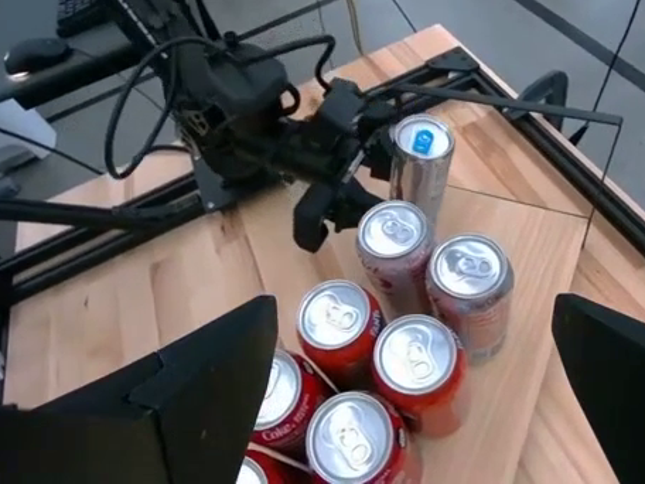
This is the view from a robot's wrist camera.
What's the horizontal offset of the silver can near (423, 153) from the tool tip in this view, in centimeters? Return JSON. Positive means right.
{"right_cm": 2.8}
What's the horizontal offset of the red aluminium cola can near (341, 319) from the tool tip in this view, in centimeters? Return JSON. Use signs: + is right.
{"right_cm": -3.6}
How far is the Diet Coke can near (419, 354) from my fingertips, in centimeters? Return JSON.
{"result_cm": 20.2}
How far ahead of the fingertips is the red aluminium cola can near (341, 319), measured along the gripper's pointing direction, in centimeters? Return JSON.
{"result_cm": 18.7}
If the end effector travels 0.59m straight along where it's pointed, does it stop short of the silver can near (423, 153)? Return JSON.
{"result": false}
